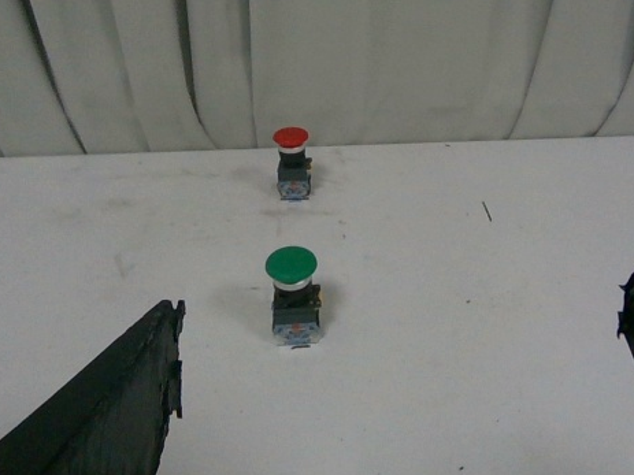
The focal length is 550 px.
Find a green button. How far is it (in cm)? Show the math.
Position in the image: (290, 266)
Endpoints: (266, 265), (317, 265)
Apparent size = 317 - 266 = 51 px
Actual size ≈ 3.7 cm
Depth = focal length × actual size / apparent size = 550 × 3.7 / 51 = 39.9 cm
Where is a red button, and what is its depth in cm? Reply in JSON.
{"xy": [290, 138], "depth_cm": 58.2}
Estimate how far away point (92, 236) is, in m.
0.566
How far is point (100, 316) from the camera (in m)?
0.467
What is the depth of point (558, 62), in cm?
64.4
